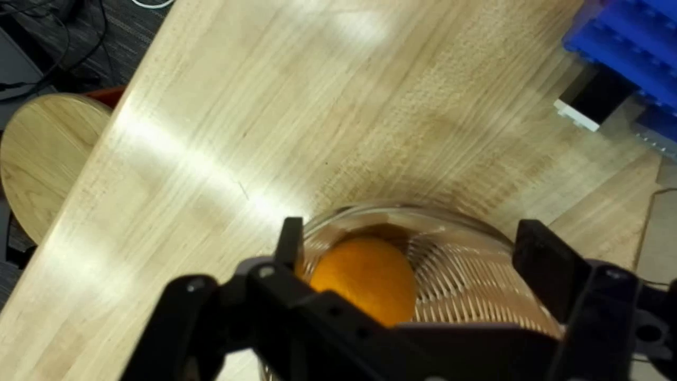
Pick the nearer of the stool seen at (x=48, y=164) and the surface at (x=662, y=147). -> surface at (x=662, y=147)
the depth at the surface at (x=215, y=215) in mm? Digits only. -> 256
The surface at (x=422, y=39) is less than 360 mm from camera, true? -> yes
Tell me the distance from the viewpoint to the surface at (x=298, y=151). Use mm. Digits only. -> 230
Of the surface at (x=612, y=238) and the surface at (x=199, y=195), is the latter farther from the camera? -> yes
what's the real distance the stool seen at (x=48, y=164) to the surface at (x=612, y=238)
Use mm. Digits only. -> 828
